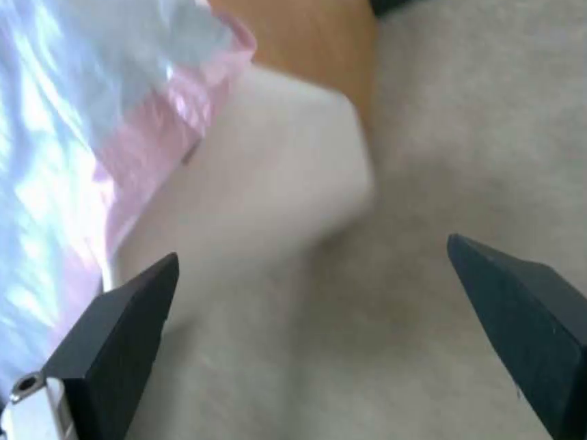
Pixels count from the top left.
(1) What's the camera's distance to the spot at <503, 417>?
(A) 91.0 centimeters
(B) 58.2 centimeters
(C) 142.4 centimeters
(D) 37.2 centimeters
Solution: D
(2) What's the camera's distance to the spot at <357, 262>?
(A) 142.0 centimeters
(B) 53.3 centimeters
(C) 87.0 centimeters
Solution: B
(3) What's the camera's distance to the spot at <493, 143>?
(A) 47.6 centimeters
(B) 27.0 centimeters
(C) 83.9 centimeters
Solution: A
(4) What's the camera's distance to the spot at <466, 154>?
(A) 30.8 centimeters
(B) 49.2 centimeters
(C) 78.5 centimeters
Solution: B
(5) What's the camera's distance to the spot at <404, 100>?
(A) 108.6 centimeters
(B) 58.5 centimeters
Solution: B
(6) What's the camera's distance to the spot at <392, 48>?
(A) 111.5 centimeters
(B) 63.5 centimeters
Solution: B
